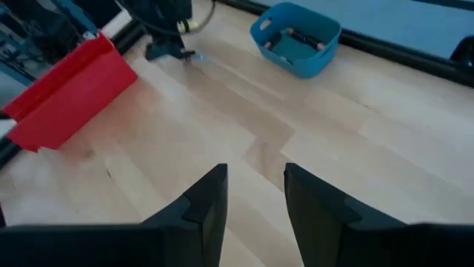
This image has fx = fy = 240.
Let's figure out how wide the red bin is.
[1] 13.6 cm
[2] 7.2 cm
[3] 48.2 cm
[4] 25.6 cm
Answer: [1]
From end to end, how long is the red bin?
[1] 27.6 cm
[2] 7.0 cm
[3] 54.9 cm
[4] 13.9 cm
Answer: [1]
